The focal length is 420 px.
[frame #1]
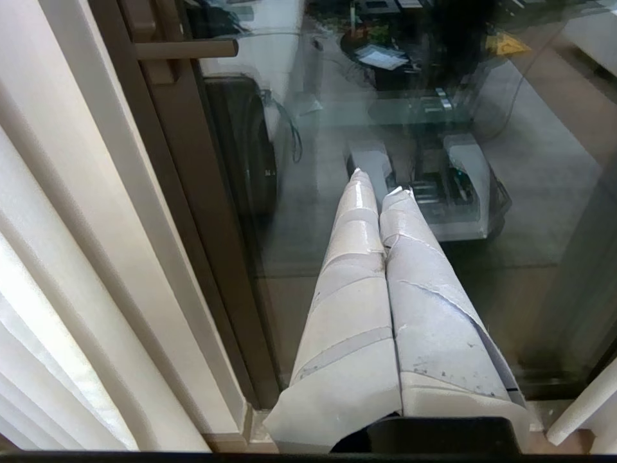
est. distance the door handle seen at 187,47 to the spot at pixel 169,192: 0.211 meters.
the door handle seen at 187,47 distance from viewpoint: 0.482 meters.
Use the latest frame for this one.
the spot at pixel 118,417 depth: 0.632 meters.
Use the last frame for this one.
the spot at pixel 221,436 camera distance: 1.018 meters.
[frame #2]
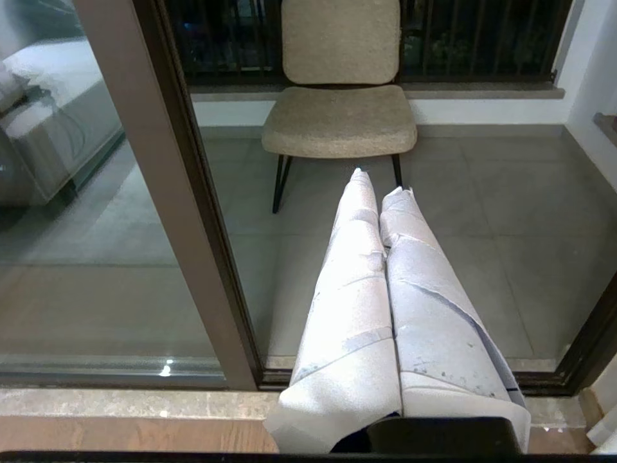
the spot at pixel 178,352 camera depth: 1.139 meters.
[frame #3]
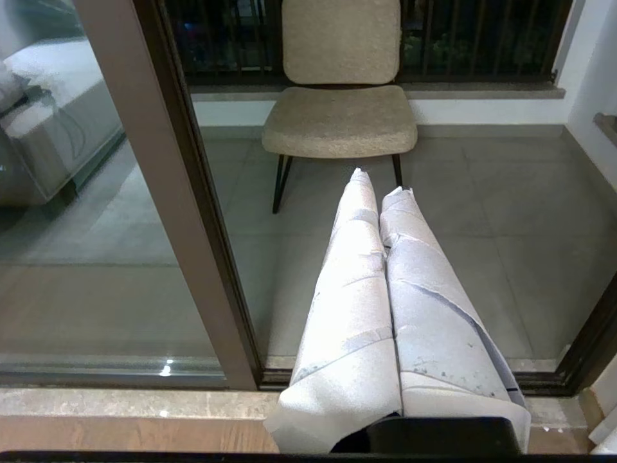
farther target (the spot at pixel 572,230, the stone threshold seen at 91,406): The spot at pixel 572,230.
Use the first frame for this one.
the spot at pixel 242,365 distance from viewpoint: 0.946 meters.
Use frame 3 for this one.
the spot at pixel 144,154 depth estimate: 0.672 meters.
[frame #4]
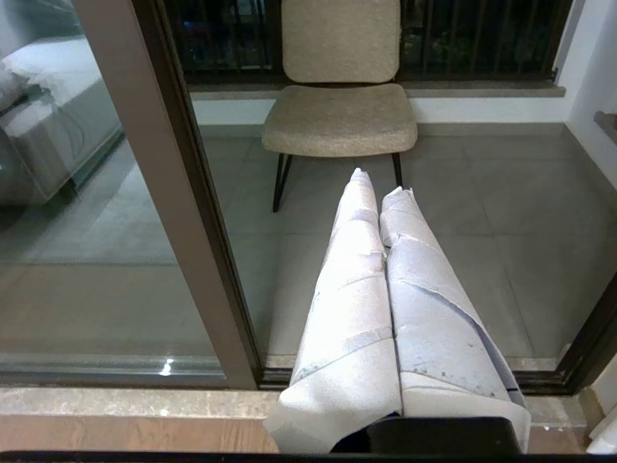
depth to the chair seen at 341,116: 1.698 meters.
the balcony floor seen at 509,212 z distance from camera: 1.719 meters.
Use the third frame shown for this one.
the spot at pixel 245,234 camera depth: 1.777 meters.
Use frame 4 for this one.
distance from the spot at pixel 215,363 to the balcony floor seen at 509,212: 1.321 meters.
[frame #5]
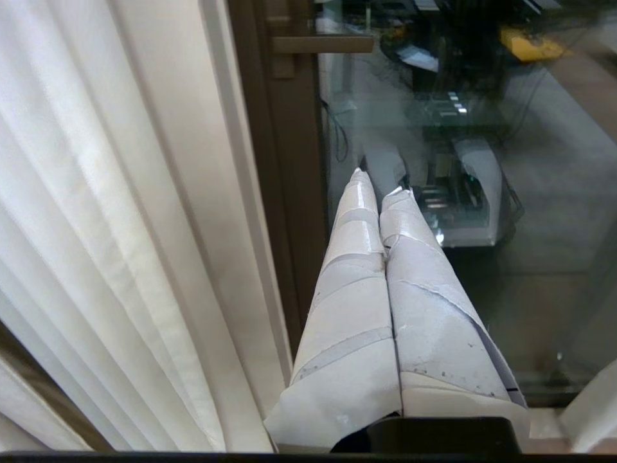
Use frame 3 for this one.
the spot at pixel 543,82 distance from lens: 2.016 meters.
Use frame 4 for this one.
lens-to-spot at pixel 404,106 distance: 1.697 meters.
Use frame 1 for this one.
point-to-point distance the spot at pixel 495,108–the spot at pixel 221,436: 0.935 meters.
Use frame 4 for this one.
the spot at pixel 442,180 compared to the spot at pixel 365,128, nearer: The spot at pixel 365,128.
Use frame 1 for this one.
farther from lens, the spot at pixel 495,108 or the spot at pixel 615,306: The spot at pixel 615,306.
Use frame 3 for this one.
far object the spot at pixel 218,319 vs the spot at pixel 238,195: The spot at pixel 238,195.
